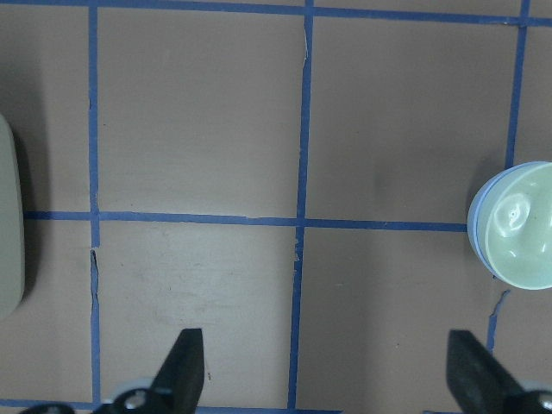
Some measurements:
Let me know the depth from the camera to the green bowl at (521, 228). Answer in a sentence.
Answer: I'd say 46.1cm.
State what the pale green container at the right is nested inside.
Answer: a pale blue container
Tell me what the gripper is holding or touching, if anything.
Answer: The gripper isn't visibly holding anything.
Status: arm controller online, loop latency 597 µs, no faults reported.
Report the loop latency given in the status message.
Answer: The loop latency is 597 µs.
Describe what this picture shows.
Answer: A grey-brown surface marked with a grid of blue lines, with nested pale green and pale blue round containers at the right, a pale rounded object cut off at the left edge, and dark gripper fingers at the bottom.
